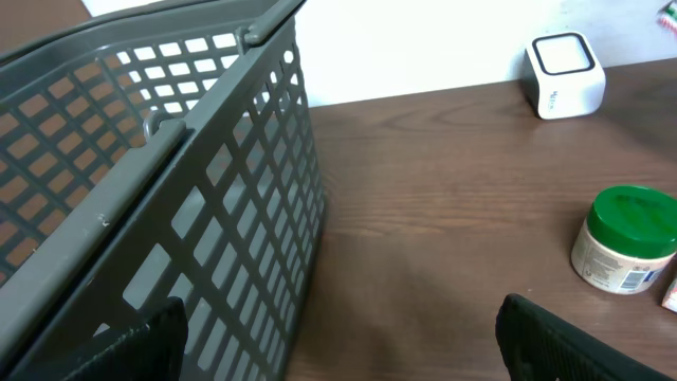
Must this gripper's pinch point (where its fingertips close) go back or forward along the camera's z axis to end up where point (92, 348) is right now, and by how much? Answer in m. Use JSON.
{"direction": "back", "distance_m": 0.033}

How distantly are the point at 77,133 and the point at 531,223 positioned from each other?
0.517 m

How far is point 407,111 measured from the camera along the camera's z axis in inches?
24.04

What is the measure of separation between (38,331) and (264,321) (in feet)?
0.609

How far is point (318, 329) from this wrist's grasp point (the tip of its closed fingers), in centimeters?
28.6

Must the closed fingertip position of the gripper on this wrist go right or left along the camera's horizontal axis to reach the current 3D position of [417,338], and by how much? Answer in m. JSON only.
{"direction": "right", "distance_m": 0.075}

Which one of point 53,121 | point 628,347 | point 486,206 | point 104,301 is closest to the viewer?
point 104,301

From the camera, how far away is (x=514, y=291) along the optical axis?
34.4 centimetres

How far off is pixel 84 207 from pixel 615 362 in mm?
139

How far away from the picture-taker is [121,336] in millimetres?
68

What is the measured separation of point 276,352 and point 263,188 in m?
0.144

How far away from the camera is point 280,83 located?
265 mm

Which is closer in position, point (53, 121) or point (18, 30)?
point (53, 121)

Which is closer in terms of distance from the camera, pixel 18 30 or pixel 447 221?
pixel 447 221

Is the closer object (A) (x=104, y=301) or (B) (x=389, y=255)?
(A) (x=104, y=301)

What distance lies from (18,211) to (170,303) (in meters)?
0.342

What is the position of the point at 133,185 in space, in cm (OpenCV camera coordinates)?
(-6.8, -0.2, 11.2)

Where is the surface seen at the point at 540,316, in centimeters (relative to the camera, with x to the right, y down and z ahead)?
(5.0, 3.2, 8.6)

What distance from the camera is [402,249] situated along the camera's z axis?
40.7 centimetres

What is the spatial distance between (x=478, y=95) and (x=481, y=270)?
355 mm

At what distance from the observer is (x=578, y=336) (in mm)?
75

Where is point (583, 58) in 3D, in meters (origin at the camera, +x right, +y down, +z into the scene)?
(0.352, -0.191, 0.492)

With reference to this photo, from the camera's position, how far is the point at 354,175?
20.38 inches

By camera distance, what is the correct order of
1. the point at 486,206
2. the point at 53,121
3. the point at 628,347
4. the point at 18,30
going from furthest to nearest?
the point at 18,30
the point at 486,206
the point at 53,121
the point at 628,347

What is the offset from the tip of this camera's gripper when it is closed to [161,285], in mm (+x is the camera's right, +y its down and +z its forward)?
(-76, 7, 51)

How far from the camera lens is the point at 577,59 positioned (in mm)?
493

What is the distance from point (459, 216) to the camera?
424 millimetres
